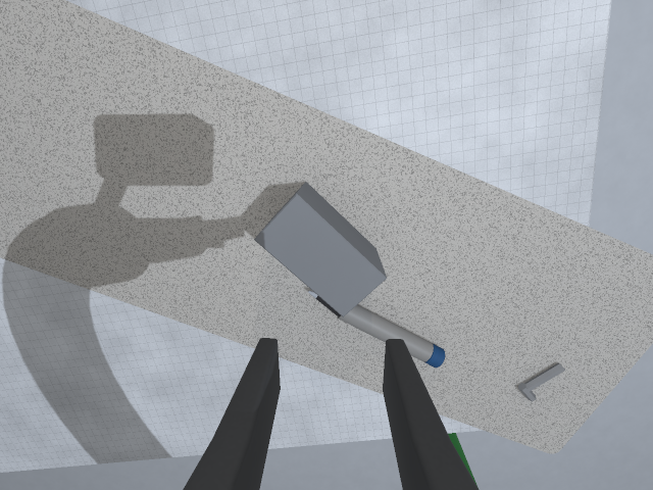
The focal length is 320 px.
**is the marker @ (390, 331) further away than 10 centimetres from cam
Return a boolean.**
True

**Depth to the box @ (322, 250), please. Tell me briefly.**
19.5 centimetres or so.

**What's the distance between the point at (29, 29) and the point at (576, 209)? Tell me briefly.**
~41.3 centimetres

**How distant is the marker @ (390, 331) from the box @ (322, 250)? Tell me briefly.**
Roughly 10.9 centimetres in a straight line.

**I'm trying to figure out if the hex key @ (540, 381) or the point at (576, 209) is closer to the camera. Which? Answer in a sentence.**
It looks like the point at (576, 209) is nearer.

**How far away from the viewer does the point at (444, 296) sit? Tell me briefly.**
Close to 26.8 centimetres.

